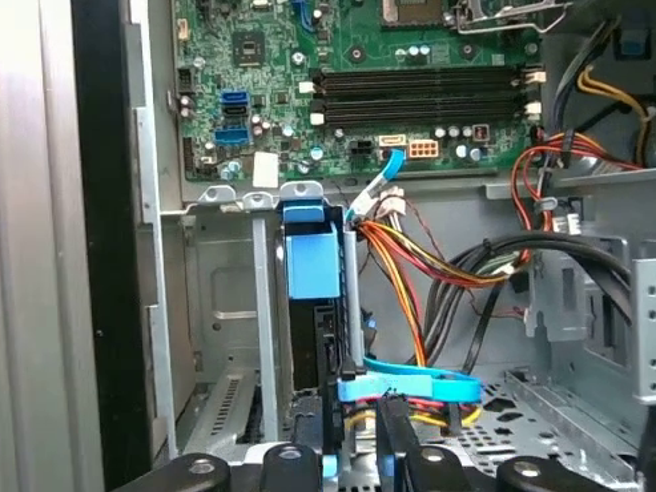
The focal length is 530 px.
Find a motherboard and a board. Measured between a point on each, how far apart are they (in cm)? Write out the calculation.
Motherboard: pixel (343, 37), depth: about 35.5 cm
Board: pixel (249, 47), depth: about 35.2 cm
Offset in the image plane: about 6.4 cm
Depth offset = 35.5 - 35.2 = 0.3 cm
Straight-line distance = sqrt(offset in the image plane^2 + depth offset^2) = sqrt(6.4^2 + 0.3^2) = 6.4 cm
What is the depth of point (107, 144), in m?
0.19
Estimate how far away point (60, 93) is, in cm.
36.6
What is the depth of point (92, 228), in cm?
19.5
